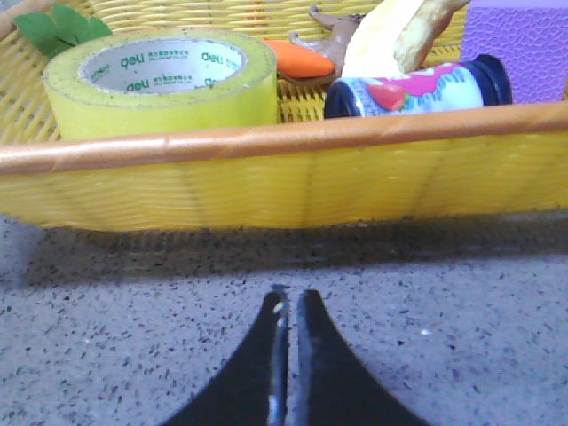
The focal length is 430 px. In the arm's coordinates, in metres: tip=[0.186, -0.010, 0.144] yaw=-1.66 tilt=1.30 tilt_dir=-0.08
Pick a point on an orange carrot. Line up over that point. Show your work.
Orange carrot: pixel (301, 59)
Spot straight below the gripper: (295, 397)
Error right in the image: about 0.013 m
Error up in the image: about 0.224 m
Image right, in the arm's axes = (cos(yaw), sin(yaw)) = (cos(-1.66), sin(-1.66)) = (-0.089, -0.996)
Image up, in the arm's axes = (-sin(yaw), cos(yaw)) = (0.996, -0.089)
Move = error right * image right + error up * image up = 0.013 * (-0.089, -0.996) + 0.224 * (0.996, -0.089) = (0.222, -0.033) m
Target = tip + move = (0.186, -0.010) + (0.222, -0.033) = (0.408, -0.043) m
Distance to move = sqrt(0.222^2 + (-0.033)^2) = 0.224 m
Lined up to begin with (within 0.02 m)? 0.224 >= 0.02, so no
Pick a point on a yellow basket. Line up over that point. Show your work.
Yellow basket: pixel (267, 182)
Spot straight below the gripper: (295, 397)
Error right in the image: about -0.006 m
Error up in the image: about 0.050 m
Image right, in the arm's axes = (cos(yaw), sin(yaw)) = (cos(-1.66), sin(-1.66)) = (-0.089, -0.996)
Image up, in the arm's axes = (-sin(yaw), cos(yaw)) = (0.996, -0.089)
Move = error right * image right + error up * image up = -0.006 * (-0.089, -0.996) + 0.050 * (0.996, -0.089) = (0.050, 0.002) m
Target = tip + move = (0.186, -0.010) + (0.050, 0.002) = (0.236, -0.008) m
Distance to move = sqrt(0.050^2 + 0.002^2) = 0.050 m
Lined up to begin with (within 0.02 m)? 0.050 >= 0.02, so no
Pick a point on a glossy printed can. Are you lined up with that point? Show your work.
Glossy printed can: pixel (417, 86)
Spot straight below the gripper: (295, 397)
Error right in the image: about 0.062 m
Error up in the image: about 0.116 m
Image right, in the arm's axes = (cos(yaw), sin(yaw)) = (cos(-1.66), sin(-1.66)) = (-0.089, -0.996)
Image up, in the arm's axes = (-sin(yaw), cos(yaw)) = (0.996, -0.089)
Move = error right * image right + error up * image up = 0.062 * (-0.089, -0.996) + 0.116 * (0.996, -0.089) = (0.110, -0.072) m
Target = tip + move = (0.186, -0.010) + (0.110, -0.072) = (0.296, -0.082) m
Distance to move = sqrt(0.110^2 + (-0.072)^2) = 0.131 m
Lined up (within 0.02 m)? 0.131 >= 0.02, so no
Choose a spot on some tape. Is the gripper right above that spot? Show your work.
Tape: pixel (161, 82)
Spot straight below the gripper: (295, 397)
Error right in the image: about -0.073 m
Error up in the image: about 0.179 m
Image right, in the arm's axes = (cos(yaw), sin(yaw)) = (cos(-1.66), sin(-1.66)) = (-0.089, -0.996)
Image up, in the arm's axes = (-sin(yaw), cos(yaw)) = (0.996, -0.089)
Move = error right * image right + error up * image up = -0.073 * (-0.089, -0.996) + 0.179 * (0.996, -0.089) = (0.185, 0.057) m
Target = tip + move = (0.186, -0.010) + (0.185, 0.057) = (0.371, 0.047) m
Distance to move = sqrt(0.185^2 + 0.057^2) = 0.194 m
Lined up (within 0.02 m)? 0.194 >= 0.02, so no
